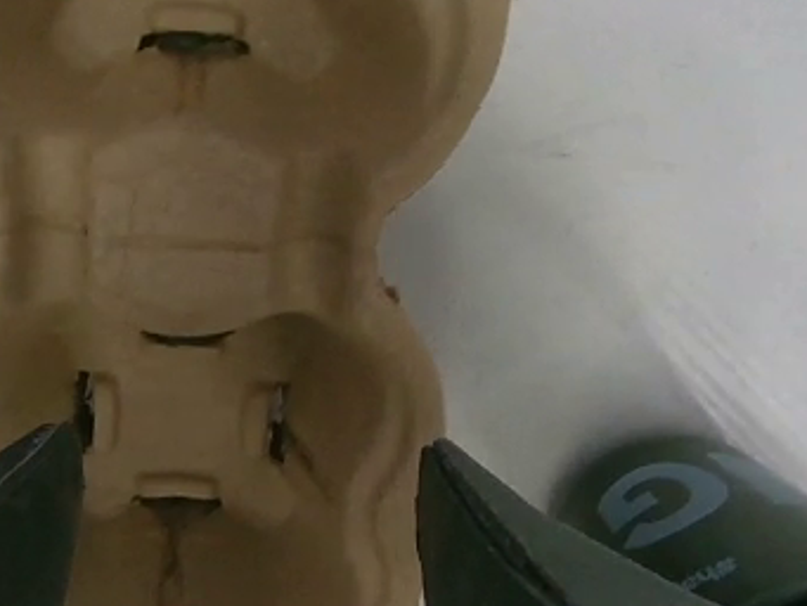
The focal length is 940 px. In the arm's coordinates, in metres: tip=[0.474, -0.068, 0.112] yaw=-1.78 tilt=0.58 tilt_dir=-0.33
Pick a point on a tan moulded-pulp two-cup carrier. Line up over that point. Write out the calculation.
Tan moulded-pulp two-cup carrier: pixel (202, 216)
Spot straight below the gripper: (236, 328)
Offset right in the image ≈ -0.006 m
Offset up in the image ≈ 0.032 m
Image right, in the arm's axes = (cos(yaw), sin(yaw)) = (cos(-1.78), sin(-1.78)) = (-0.208, -0.978)
Image up, in the arm's axes = (-sin(yaw), cos(yaw)) = (0.978, -0.208)
Move = offset right · image right + offset up · image up = -0.006 · (-0.208, -0.978) + 0.032 · (0.978, -0.208) = (0.033, -0.001) m
Target = tip + move = (0.474, -0.068) + (0.033, -0.001) = (0.507, -0.069) m
Length of the move = √(0.033² + (-0.001)²) = 0.033 m
Lined up to begin with (within 0.02 m)? 0.033 ≥ 0.02, so no
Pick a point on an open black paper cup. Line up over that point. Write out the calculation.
Open black paper cup: pixel (708, 524)
Spot straight below the gripper: (236, 328)
Offset right in the image ≈ 0.102 m
Offset up in the image ≈ -0.037 m
Image right, in the arm's axes = (cos(yaw), sin(yaw)) = (cos(-1.78), sin(-1.78)) = (-0.208, -0.978)
Image up, in the arm's axes = (-sin(yaw), cos(yaw)) = (0.978, -0.208)
Move = offset right · image right + offset up · image up = 0.102 · (-0.208, -0.978) + (-0.037) · (0.978, -0.208) = (-0.057, -0.092) m
Target = tip + move = (0.474, -0.068) + (-0.057, -0.092) = (0.417, -0.160) m
Length of the move = √((-0.057)² + (-0.092)²) = 0.108 m
Lined up to begin with (within 0.02 m)? 0.108 ≥ 0.02, so no
